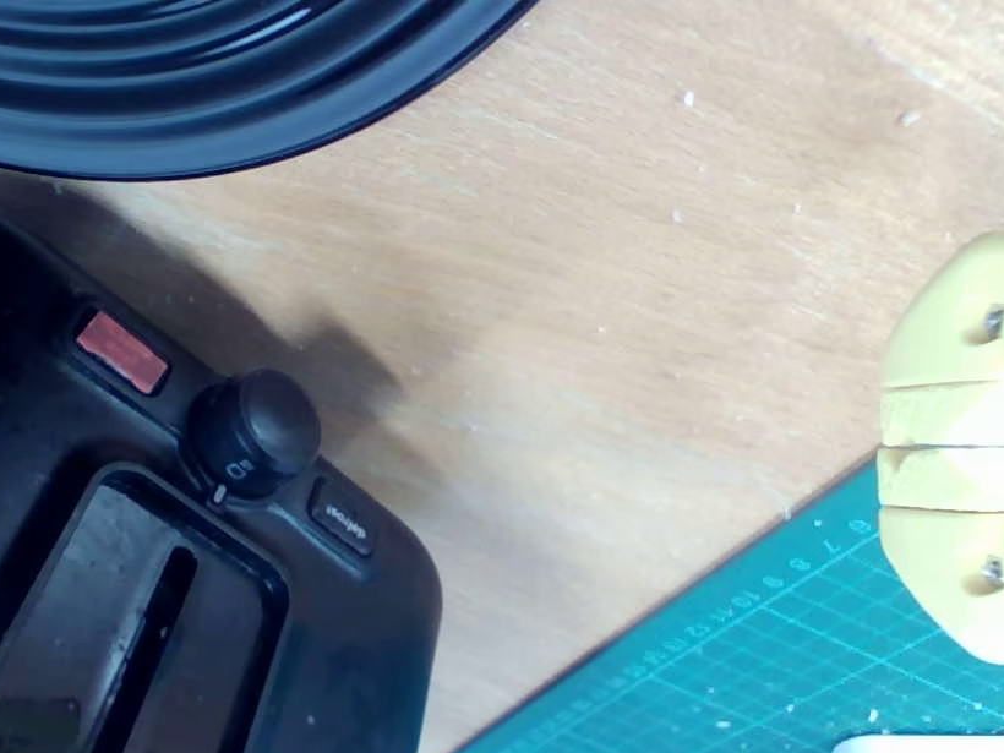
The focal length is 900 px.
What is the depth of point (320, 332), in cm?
30.7
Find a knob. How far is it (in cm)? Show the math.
Pixel: (250, 442)
Edges: (203, 467), (305, 393)
Size in the image = √((305 - 203)² + (467 - 393)²) = 126 px
Real size ≈ 3.7 cm
Depth = focal length · real size / size in the image = 900 · 3.7 / 126 = 26.4 cm
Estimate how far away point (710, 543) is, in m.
0.341
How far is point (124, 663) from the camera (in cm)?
22.3
